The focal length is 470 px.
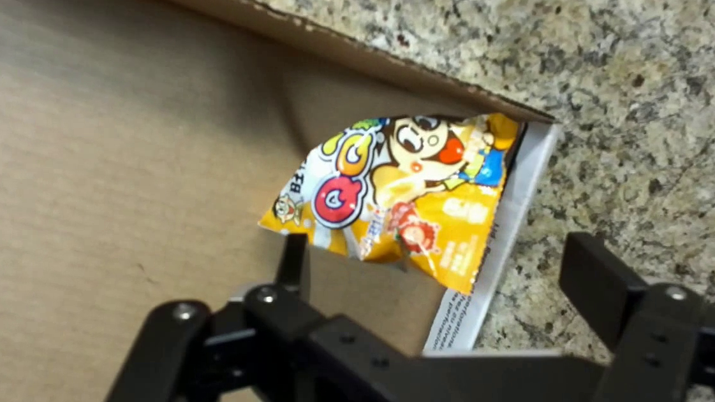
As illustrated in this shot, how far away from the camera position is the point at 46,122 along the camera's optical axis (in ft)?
0.66

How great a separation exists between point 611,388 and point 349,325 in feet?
0.15

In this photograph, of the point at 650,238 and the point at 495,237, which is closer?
the point at 495,237

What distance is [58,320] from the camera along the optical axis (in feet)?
0.72

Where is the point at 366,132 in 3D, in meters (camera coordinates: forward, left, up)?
(0.191, -0.004, 0.028)

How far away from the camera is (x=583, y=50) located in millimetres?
235

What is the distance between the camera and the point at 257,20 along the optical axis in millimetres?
193

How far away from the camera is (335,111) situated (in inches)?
8.70

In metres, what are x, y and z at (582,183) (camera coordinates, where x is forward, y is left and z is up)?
(0.249, -0.119, 0.009)

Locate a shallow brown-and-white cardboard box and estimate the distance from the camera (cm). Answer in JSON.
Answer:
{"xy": [126, 167], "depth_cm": 21.1}

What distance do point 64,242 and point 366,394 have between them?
192mm

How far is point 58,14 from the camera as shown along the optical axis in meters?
0.20

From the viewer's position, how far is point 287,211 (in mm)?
199

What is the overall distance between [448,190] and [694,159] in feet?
0.55

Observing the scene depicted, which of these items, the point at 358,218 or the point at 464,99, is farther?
the point at 464,99

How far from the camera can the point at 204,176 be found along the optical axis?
21.7 centimetres

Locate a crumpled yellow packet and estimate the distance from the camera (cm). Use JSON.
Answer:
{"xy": [406, 194], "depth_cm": 18.0}

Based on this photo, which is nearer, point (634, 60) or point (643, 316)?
point (643, 316)

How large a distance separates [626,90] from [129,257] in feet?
0.85
